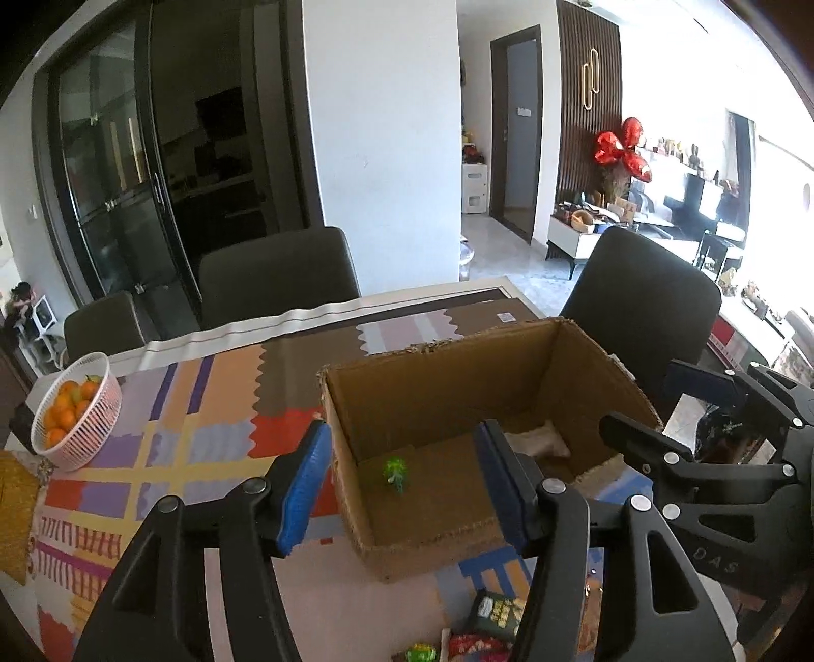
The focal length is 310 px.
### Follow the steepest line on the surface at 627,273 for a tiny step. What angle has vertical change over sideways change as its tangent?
65°

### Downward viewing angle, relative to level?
37°

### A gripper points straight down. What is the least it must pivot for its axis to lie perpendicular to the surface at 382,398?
89°

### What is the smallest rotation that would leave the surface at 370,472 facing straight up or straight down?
6°

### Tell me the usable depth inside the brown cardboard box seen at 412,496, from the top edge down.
14.4 cm

